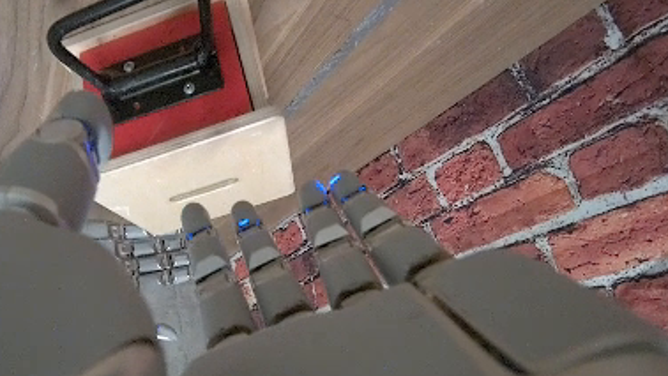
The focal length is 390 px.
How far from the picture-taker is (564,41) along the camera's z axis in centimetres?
54.7

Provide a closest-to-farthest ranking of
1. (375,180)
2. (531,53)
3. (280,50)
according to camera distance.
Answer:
(280,50) → (531,53) → (375,180)

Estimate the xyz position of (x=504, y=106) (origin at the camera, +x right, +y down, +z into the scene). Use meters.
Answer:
(0.218, -0.095, 0.591)

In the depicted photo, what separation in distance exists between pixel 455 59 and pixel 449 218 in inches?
8.91

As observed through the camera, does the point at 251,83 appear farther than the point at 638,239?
No

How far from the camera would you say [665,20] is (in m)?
0.486

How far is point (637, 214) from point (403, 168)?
29.2 centimetres

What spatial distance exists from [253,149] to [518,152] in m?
0.420

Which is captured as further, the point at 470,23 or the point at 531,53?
the point at 531,53

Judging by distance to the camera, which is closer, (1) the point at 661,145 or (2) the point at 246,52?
(2) the point at 246,52

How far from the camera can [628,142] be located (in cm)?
50.1

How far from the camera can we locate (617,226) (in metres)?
0.507

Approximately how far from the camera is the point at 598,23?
52.4 centimetres

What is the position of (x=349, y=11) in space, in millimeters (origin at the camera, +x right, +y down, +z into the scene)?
(9, -139, 366)

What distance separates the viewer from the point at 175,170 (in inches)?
10.35

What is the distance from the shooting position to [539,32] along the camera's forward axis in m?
0.531

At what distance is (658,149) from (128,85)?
1.709ft

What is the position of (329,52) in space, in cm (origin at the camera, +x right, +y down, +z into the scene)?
(-0.8, -12.0, 40.4)

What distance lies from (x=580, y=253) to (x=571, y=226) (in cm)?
3.0

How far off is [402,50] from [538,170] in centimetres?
24.3

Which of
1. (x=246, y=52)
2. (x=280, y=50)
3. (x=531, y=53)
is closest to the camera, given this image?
(x=246, y=52)

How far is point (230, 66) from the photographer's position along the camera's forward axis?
0.858ft

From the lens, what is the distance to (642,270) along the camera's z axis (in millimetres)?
491
